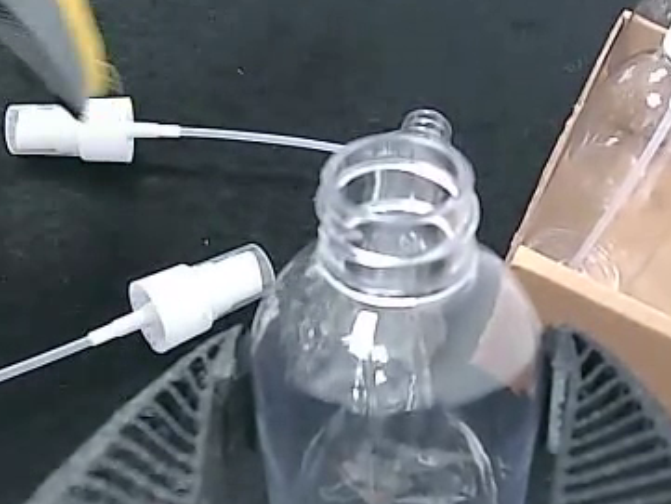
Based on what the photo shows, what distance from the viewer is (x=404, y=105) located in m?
0.36

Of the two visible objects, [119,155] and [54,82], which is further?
[119,155]

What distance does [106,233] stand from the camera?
0.30 m

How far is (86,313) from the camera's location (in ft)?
0.93

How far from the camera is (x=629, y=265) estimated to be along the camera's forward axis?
0.29 metres

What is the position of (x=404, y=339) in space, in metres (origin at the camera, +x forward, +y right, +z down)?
(0.106, 0.009, 0.011)

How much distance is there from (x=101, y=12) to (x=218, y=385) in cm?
29.9

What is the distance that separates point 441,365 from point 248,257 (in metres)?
0.18

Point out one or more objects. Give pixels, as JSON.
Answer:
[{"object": "upright clear bottle", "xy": [393, 328]}]

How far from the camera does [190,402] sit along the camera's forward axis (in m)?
0.11

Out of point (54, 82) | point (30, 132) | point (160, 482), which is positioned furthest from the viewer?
point (30, 132)

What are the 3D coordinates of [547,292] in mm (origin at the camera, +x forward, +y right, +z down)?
(241, 61, 12)

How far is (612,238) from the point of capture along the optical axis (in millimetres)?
283

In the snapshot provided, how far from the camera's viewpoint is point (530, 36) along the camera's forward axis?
1.323 ft

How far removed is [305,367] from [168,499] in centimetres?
2.3

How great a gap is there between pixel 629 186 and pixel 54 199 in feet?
0.65

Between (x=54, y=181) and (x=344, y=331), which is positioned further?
(x=54, y=181)

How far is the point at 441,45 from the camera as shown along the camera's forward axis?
390 mm
